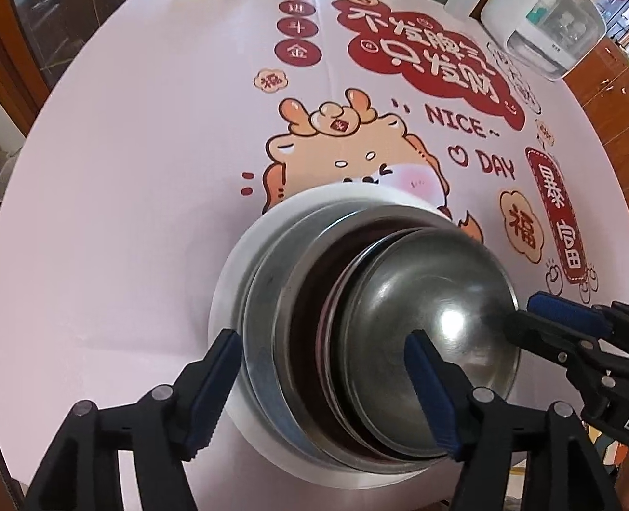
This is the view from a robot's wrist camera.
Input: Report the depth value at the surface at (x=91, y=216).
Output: 18.9 cm.
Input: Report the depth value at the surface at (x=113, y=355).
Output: 16.5 cm.
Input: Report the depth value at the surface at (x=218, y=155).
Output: 22.5 cm.
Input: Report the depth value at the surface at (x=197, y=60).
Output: 25.6 cm.
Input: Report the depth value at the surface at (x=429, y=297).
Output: 12.8 cm.
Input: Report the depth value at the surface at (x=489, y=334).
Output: 13.1 cm.
